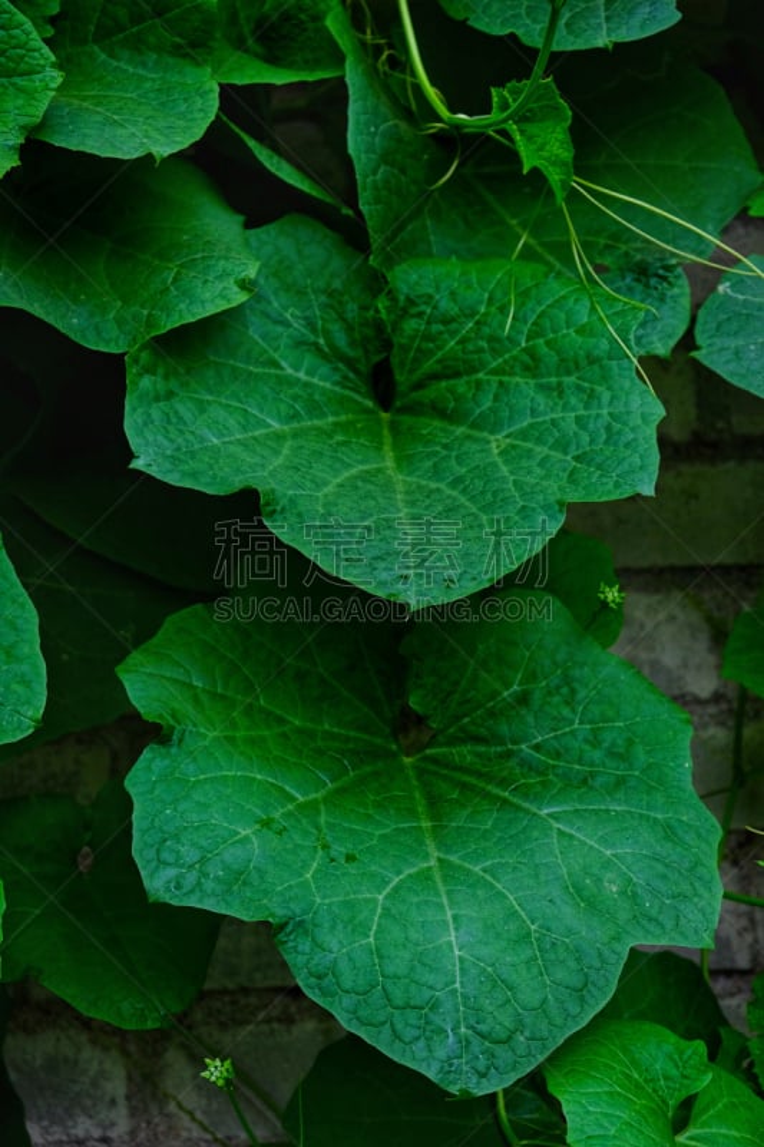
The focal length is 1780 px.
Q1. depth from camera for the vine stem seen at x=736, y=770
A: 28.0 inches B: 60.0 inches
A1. A: 28.0 inches

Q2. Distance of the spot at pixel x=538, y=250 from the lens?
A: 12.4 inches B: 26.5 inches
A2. B: 26.5 inches

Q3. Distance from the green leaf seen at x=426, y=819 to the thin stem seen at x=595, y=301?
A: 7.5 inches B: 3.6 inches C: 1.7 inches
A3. A: 7.5 inches

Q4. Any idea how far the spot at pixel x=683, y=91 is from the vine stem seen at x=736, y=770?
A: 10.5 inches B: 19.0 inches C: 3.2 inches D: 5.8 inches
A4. A: 10.5 inches

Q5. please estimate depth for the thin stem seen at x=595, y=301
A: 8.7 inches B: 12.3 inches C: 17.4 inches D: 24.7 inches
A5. D: 24.7 inches

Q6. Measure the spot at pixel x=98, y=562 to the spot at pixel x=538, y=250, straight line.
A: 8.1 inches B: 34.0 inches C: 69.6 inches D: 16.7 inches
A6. A: 8.1 inches

